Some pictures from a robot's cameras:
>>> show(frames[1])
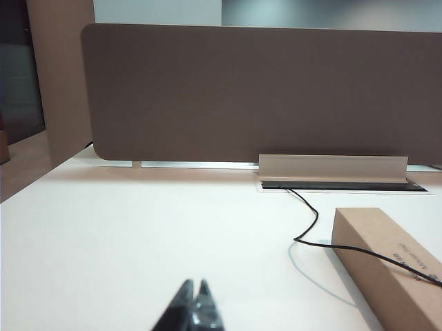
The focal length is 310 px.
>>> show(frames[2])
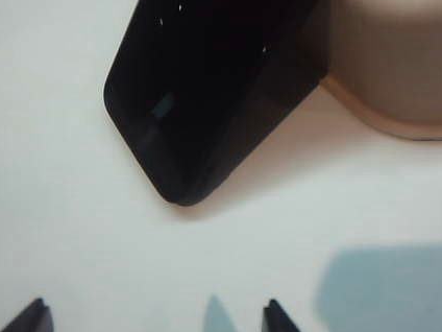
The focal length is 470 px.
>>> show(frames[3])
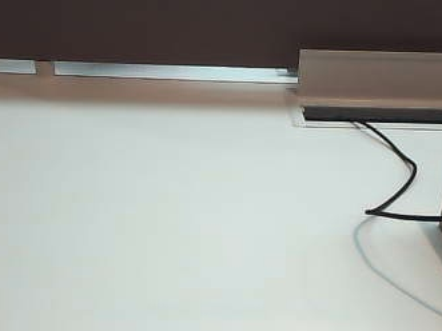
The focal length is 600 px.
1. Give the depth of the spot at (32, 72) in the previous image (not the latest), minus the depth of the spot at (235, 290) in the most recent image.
-10.4 cm
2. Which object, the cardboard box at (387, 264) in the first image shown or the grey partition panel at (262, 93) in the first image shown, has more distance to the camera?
the grey partition panel
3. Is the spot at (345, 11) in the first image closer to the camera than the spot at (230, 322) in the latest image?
no
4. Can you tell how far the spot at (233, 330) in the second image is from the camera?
17.7 cm
